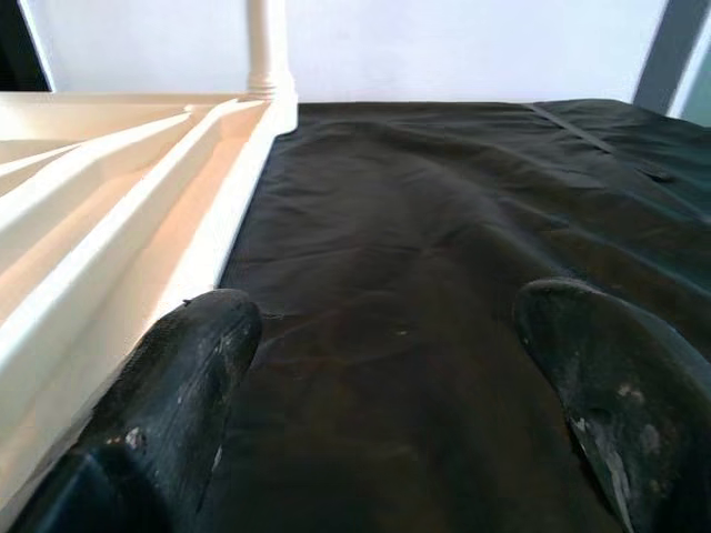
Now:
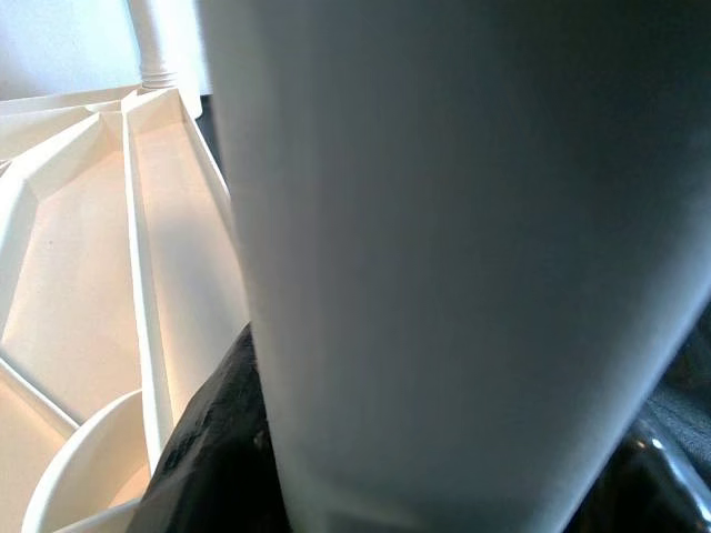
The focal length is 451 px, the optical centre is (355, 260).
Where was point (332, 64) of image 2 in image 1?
out of view
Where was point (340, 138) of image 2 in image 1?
out of view
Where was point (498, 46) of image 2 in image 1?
out of view
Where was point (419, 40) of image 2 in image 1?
out of view
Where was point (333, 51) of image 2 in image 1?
out of view
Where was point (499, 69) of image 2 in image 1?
out of view
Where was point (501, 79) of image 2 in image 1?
out of view
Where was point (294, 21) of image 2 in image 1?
out of view
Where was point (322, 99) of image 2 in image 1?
out of view
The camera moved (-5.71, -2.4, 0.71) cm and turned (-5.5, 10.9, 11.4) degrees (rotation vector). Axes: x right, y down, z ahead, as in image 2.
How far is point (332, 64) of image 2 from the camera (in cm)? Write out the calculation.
Match in image 1: out of view, so can't triangulate
Estimated depth: about 4.2 cm
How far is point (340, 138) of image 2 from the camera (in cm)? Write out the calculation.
Match in image 1: out of view, so can't triangulate
Estimated depth: about 4.5 cm
